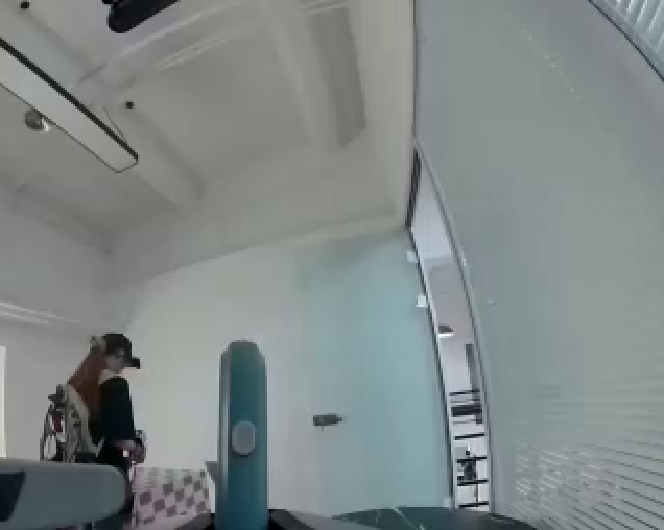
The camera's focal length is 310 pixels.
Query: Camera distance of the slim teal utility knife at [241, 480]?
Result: 8 centimetres.
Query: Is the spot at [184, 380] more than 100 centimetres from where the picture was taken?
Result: Yep.
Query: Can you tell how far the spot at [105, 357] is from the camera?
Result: 117 centimetres.
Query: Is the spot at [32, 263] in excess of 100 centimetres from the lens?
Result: Yep.
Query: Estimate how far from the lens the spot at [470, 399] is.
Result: 241 centimetres.
